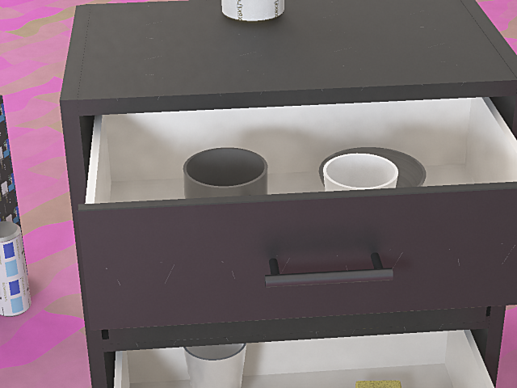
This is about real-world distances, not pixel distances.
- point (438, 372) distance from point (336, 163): 1.5 feet
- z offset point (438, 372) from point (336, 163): 1.1 feet
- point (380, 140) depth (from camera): 4.1 feet
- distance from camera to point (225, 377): 4.3 feet
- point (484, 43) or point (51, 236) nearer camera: Point (484, 43)
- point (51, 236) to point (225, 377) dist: 1.8 feet
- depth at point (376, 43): 3.9 feet
